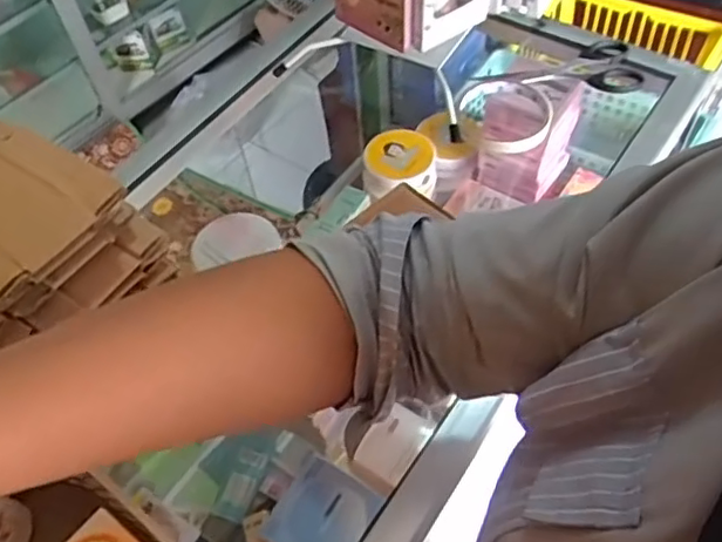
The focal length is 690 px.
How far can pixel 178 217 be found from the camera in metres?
1.935

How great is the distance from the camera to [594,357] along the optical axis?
29.7 centimetres

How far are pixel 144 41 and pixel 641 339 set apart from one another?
2.029 meters

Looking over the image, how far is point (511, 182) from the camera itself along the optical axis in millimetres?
774

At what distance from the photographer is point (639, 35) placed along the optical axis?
3.222ft

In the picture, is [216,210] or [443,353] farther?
[216,210]

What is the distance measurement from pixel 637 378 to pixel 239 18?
204.6cm

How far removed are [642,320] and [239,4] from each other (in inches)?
79.10

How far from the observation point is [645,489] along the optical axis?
0.262 metres

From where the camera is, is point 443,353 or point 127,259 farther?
point 127,259

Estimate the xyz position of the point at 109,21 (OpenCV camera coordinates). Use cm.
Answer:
(-70.1, -69.5, 193.9)

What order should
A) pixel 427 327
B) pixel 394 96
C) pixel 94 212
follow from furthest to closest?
1. pixel 394 96
2. pixel 94 212
3. pixel 427 327

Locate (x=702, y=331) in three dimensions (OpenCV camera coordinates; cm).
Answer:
(13.2, 2.3, 26.8)

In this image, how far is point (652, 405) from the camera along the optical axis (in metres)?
0.285

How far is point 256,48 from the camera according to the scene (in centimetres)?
220.7

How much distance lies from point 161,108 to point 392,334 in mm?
1854

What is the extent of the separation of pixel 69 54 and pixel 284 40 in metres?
0.653

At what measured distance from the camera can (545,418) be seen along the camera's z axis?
31.0cm

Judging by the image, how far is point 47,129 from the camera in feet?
6.297

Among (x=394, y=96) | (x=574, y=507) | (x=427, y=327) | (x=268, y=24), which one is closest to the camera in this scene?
(x=574, y=507)

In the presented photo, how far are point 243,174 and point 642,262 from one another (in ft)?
6.130

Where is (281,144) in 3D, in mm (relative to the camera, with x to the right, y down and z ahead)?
(-228, -362, 1999)

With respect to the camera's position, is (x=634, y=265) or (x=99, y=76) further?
(x=99, y=76)
